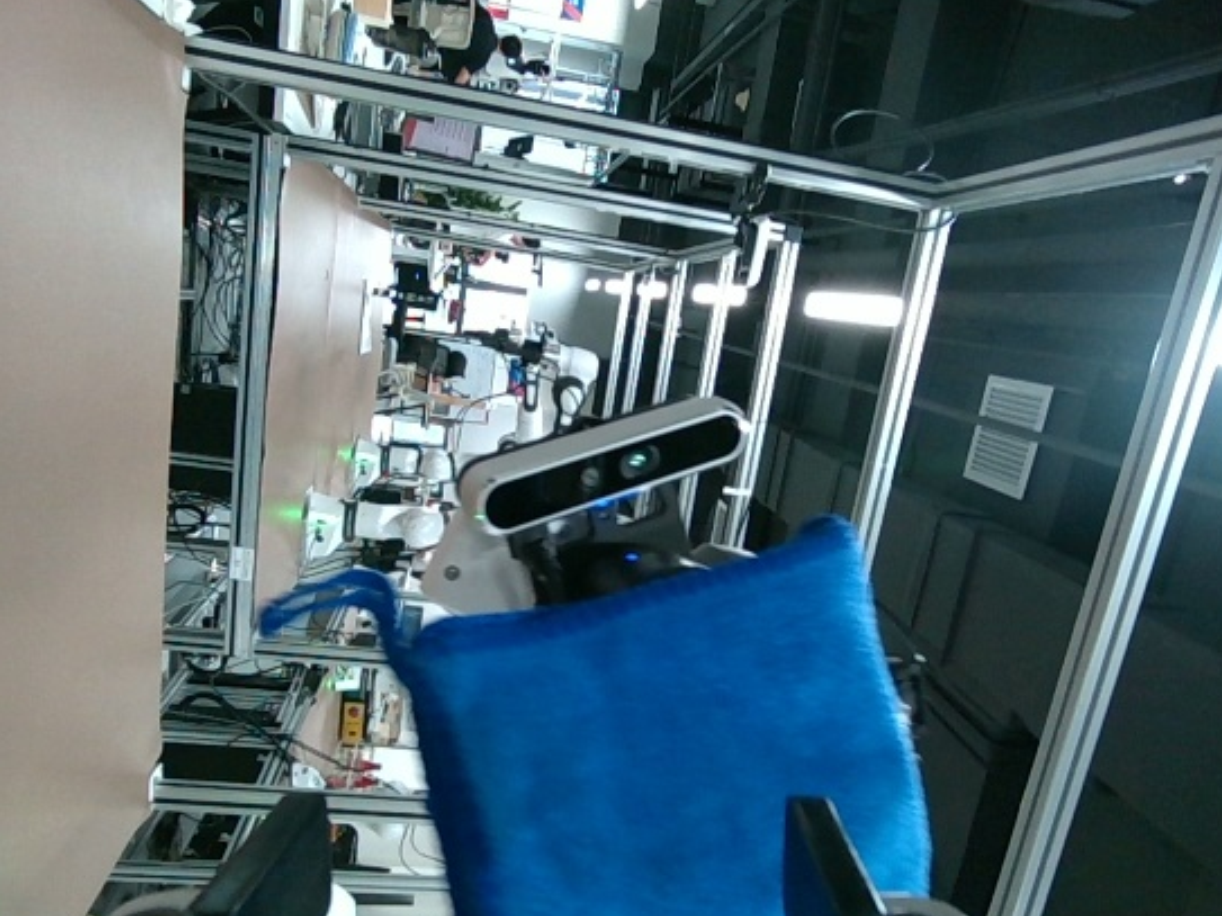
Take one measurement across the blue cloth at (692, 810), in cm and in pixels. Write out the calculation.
Actual span ≈ 11.5 cm
Opposite edges: (447, 875), (915, 751)
Span in the image = √((915 − 447)² + (875 − 751)²) = 484 px
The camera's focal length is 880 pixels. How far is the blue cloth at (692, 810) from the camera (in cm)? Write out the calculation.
Distance from the camera = focal length × actual span ÷ span in the image = 880 × 11.5 ÷ 484 = 20.9 cm
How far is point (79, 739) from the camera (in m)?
1.101
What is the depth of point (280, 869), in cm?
13.0
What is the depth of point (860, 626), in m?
0.218
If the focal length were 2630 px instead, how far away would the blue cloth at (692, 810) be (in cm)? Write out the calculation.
Distance from the camera = focal length × actual span ÷ span in the image = 2630 × 11.5 ÷ 484 = 62.5 cm
